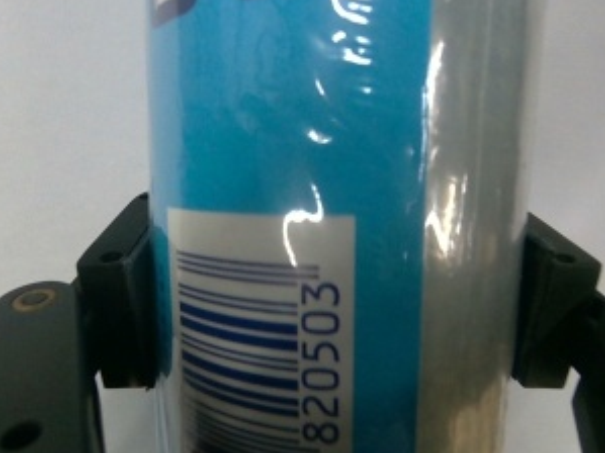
- Measure the straight-line distance from point (577, 102) to point (512, 413). Measure in m.
- 0.097 m.
- Let me check the distance from point (603, 104) to point (296, 280). Measure in m.
- 0.125 m.
- Depth estimate for point (316, 415), please. Measure in m.
- 0.066 m.
- How far would I have to move to get from point (316, 415) to point (223, 247) in a straight line (m)?
- 0.029 m.
- how much further back is point (603, 104) compared to point (223, 247)
Measure in m.
- 0.070 m.
